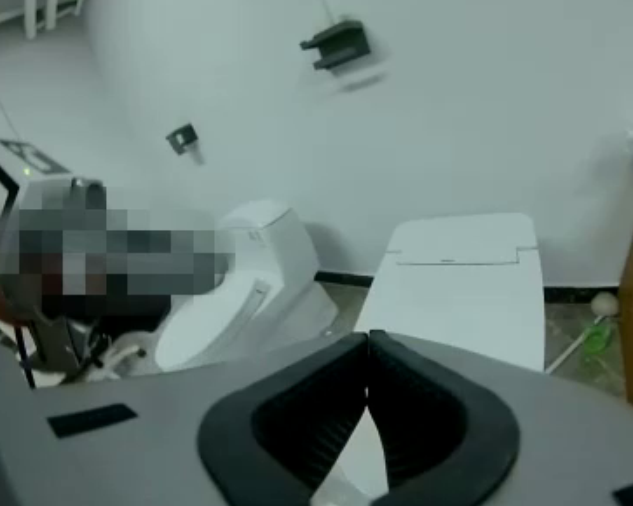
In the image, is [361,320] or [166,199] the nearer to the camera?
[361,320]

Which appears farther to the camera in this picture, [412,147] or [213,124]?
[213,124]

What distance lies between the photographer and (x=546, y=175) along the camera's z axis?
1.755 feet

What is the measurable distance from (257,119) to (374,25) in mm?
624

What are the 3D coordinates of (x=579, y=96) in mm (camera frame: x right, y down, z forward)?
(618, -354, 360)

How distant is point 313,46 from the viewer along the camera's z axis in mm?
607

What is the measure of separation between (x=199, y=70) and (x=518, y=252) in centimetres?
140.8

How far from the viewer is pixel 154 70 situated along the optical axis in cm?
120.7

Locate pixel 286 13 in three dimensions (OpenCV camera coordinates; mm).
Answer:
(-132, -744, 639)

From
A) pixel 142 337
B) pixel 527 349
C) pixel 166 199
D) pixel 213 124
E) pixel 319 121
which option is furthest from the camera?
pixel 166 199

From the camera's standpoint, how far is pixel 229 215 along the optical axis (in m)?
1.10

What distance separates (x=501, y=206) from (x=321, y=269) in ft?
3.25

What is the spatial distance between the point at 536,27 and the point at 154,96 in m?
1.87

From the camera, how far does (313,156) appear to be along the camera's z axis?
978 millimetres

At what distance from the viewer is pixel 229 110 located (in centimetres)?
107.3

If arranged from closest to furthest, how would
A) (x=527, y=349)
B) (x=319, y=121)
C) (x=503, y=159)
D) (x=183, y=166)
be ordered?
(x=527, y=349), (x=503, y=159), (x=319, y=121), (x=183, y=166)

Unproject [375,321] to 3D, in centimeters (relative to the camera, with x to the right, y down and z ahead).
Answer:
(12.5, 15.2, 56.5)

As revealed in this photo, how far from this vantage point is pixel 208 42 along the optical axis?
0.88 metres

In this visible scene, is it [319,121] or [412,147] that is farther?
[319,121]

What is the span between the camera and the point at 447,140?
647mm

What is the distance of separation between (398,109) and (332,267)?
2.980 feet

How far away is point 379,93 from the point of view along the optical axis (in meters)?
0.67

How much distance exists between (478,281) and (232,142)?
46.73 inches
